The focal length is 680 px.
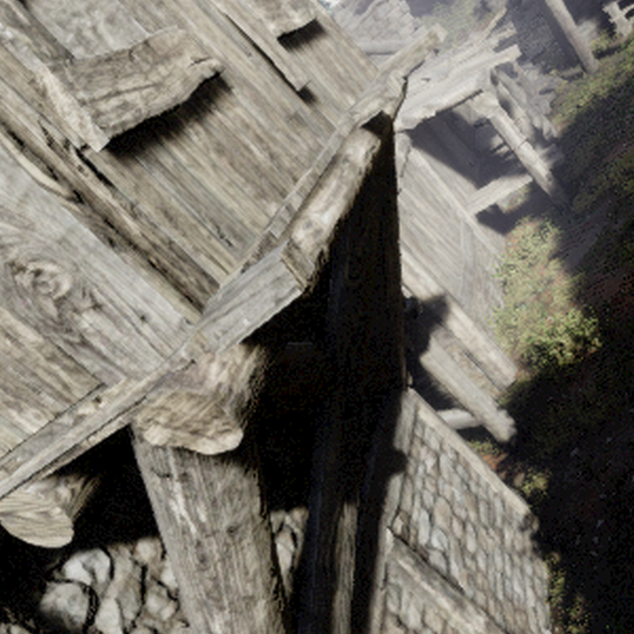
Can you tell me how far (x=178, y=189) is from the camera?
116 inches

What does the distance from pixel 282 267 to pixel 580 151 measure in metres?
16.8

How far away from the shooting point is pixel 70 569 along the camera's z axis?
13.3 feet

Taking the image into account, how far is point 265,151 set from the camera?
374cm

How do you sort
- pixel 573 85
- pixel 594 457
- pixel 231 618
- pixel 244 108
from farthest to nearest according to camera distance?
1. pixel 573 85
2. pixel 594 457
3. pixel 244 108
4. pixel 231 618

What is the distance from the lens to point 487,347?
12535 millimetres

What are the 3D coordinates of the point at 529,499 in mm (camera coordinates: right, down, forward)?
(3191, 2741, 9629)

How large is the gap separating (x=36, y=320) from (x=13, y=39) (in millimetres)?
1052

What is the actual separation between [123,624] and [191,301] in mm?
2521

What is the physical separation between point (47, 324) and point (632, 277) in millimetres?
10842

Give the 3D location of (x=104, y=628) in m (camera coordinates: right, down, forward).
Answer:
(-1.19, 1.79, 3.98)

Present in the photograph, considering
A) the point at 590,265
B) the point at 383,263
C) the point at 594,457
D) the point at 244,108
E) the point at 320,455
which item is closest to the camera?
the point at 244,108

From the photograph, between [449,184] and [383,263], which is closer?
[383,263]

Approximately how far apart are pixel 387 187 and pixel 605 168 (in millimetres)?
10790

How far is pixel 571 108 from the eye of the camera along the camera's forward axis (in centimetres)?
2033

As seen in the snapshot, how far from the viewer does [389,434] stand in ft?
23.5

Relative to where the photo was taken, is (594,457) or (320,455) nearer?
(320,455)

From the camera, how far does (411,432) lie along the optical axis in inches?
295

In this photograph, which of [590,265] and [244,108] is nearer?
[244,108]

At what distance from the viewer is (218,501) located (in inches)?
101

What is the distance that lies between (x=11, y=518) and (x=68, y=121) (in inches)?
60.4

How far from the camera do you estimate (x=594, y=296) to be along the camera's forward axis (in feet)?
39.1

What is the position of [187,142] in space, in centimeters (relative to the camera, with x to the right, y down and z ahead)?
(-56, -77, 322)
